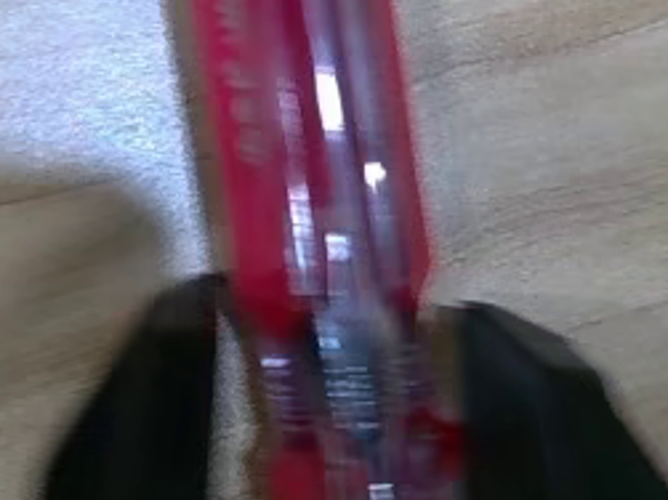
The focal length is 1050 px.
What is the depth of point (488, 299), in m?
0.13
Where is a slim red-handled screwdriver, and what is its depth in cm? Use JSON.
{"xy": [299, 107], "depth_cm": 10.5}
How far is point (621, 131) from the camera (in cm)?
12.9
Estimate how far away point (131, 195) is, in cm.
12.0
